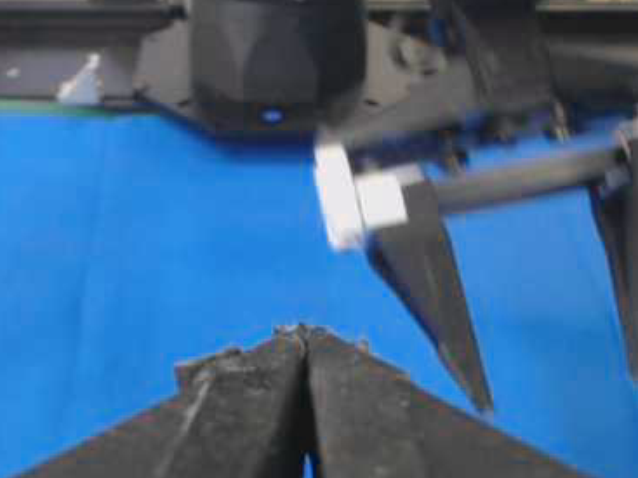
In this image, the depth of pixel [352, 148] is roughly 39.7 cm.
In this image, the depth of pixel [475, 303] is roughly 62.0 cm.
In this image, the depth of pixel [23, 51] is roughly 88.5 cm.
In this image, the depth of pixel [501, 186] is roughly 39.8 cm.
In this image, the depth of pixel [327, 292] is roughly 62.4 cm.
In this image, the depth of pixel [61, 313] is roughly 60.2 cm.
